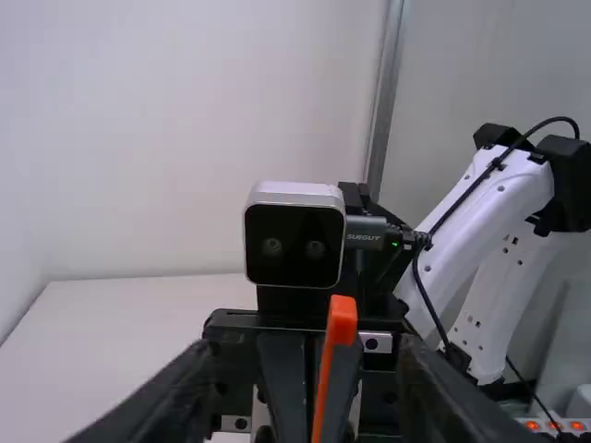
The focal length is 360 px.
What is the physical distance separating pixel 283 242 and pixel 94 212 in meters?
0.829

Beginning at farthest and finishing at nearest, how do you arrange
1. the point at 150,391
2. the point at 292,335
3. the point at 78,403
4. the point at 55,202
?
the point at 55,202 → the point at 78,403 → the point at 292,335 → the point at 150,391

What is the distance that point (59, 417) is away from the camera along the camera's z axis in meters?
0.543

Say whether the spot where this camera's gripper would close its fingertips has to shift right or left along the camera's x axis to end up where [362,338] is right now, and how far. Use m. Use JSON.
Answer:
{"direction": "right", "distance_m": 0.028}

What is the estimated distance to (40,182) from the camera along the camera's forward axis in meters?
0.779

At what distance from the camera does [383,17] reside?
79.8 centimetres

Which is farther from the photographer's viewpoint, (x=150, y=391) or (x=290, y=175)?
(x=290, y=175)

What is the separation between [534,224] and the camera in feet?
1.209

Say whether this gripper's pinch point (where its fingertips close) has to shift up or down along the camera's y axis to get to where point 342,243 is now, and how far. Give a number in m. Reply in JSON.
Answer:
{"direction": "up", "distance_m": 0.027}

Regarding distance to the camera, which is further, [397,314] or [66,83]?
[66,83]

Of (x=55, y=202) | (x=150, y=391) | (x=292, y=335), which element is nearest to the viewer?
(x=150, y=391)

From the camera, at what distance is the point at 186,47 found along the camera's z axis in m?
0.737

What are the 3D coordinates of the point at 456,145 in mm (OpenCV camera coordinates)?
(410, -213, 961)

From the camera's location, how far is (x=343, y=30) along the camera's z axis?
791 millimetres

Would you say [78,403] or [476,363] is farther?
[78,403]

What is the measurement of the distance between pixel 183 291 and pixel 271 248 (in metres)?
0.787

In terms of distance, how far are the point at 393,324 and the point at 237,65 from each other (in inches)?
28.86

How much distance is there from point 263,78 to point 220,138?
0.543ft

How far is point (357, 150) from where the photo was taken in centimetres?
91.4

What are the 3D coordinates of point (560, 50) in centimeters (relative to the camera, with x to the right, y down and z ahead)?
(65.6, -44.5, 90.9)

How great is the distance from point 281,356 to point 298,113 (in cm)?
76.5

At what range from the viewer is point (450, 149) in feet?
3.162

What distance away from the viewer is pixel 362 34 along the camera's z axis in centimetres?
80.3

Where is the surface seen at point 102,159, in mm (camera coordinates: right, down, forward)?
(-444, -145, 789)

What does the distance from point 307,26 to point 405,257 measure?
0.661 m

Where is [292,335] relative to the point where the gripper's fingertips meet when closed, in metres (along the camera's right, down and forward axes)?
(-0.005, 0.014, 0.062)

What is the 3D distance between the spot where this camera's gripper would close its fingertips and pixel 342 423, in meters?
0.042
